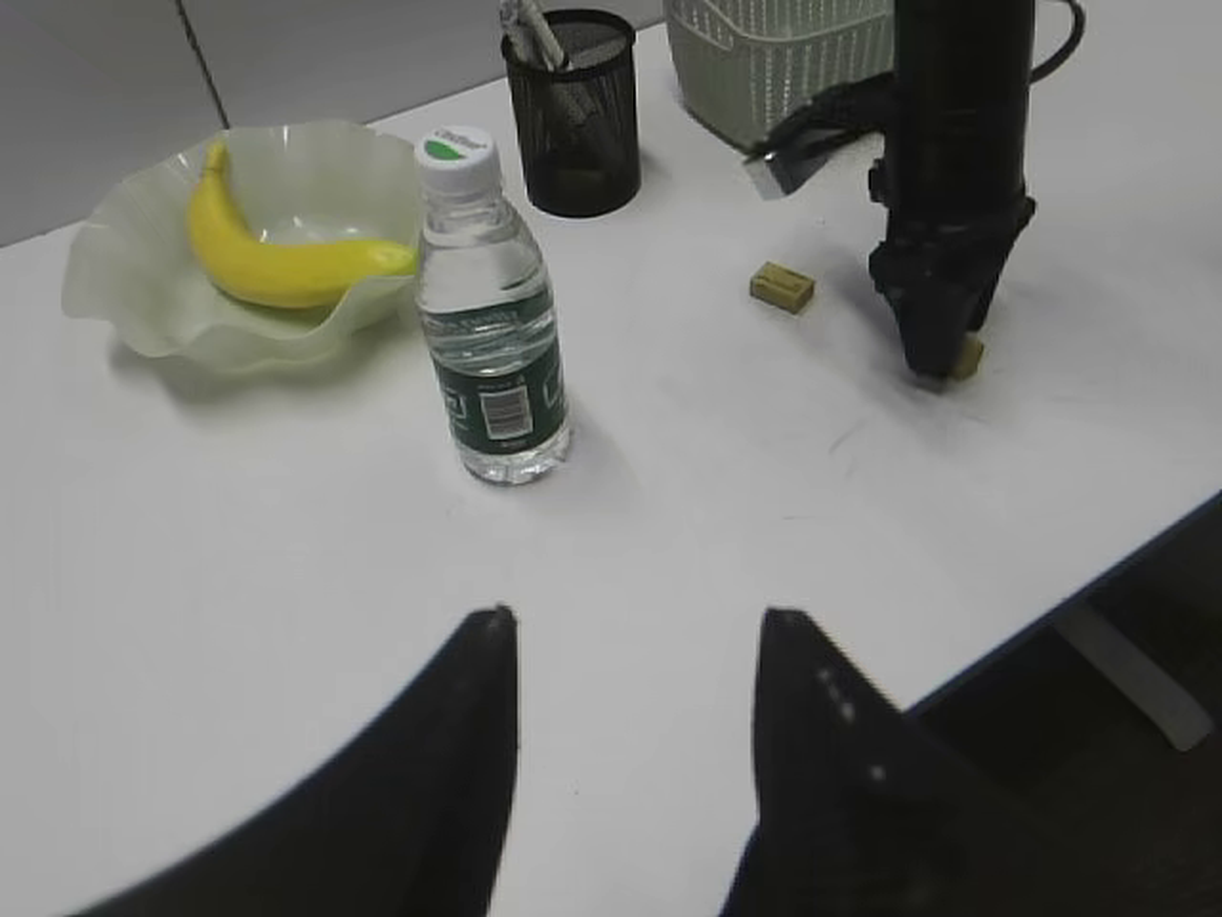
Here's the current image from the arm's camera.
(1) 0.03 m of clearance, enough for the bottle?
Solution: no
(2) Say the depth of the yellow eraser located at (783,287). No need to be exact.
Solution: 0.52 m
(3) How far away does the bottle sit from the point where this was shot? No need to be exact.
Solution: 0.37 m
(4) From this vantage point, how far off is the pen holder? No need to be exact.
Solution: 0.55 m
